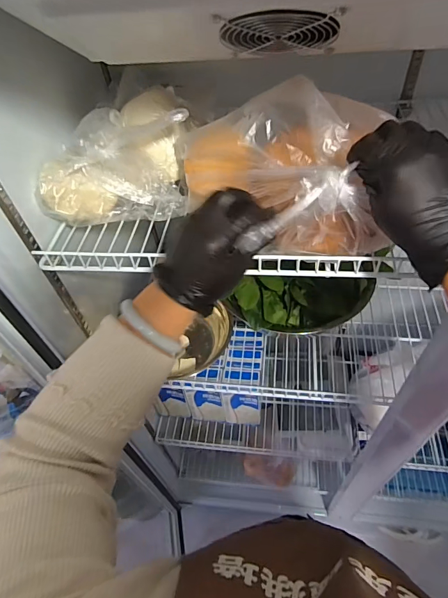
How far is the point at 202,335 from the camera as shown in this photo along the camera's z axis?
0.797 m

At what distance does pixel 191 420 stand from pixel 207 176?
744 millimetres

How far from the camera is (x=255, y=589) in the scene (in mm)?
324

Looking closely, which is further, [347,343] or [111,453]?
[347,343]

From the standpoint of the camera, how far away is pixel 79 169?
1.620 ft

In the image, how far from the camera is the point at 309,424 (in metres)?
1.031

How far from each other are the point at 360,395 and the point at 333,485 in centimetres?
36.6

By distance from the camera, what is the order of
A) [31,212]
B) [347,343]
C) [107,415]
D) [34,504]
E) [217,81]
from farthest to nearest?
[347,343] → [217,81] → [31,212] → [107,415] → [34,504]

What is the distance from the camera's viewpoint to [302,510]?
1279mm

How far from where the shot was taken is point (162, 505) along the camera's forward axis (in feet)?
4.196

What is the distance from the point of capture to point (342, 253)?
42.6 centimetres

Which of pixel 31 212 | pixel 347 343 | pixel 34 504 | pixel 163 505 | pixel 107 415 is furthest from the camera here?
pixel 163 505

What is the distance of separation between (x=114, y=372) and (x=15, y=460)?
111 mm

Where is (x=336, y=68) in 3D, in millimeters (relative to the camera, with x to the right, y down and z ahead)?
(158, -326, 542)

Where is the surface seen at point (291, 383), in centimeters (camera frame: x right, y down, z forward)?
(19.7, 24.7, 111.8)

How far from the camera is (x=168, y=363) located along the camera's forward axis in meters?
0.402

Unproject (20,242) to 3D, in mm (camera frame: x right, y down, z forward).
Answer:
(-252, -70, 476)

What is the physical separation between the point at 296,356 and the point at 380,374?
24.0 cm

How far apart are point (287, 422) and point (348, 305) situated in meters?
0.454

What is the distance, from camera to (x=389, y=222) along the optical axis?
13.56 inches

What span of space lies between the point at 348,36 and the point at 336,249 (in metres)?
0.219

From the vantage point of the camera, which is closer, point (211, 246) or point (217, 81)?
point (211, 246)

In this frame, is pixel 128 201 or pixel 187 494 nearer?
pixel 128 201
